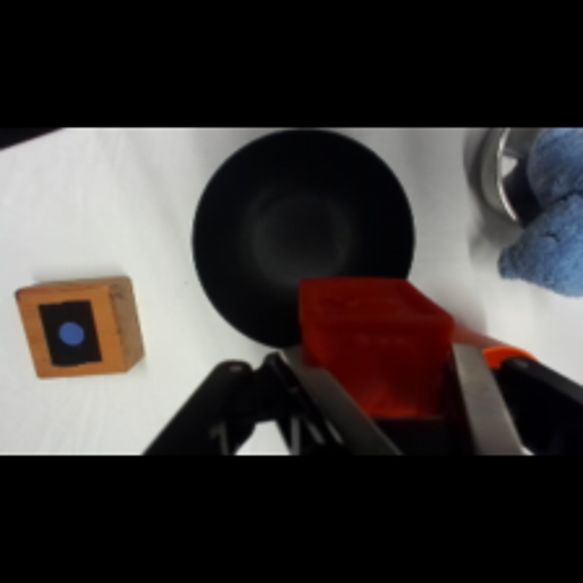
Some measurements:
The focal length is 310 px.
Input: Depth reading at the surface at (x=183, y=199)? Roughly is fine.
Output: 30 centimeters
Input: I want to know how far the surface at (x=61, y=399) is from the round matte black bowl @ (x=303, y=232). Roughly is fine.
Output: 32 centimeters
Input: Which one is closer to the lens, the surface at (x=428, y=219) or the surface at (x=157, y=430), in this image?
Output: the surface at (x=428, y=219)
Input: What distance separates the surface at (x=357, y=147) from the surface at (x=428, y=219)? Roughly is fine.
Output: 12 centimeters
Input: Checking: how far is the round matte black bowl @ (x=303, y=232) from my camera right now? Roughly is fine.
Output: 30 centimeters
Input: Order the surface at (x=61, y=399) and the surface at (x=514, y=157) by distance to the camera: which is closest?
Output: the surface at (x=514, y=157)
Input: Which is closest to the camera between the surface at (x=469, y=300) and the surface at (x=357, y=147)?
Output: the surface at (x=357, y=147)
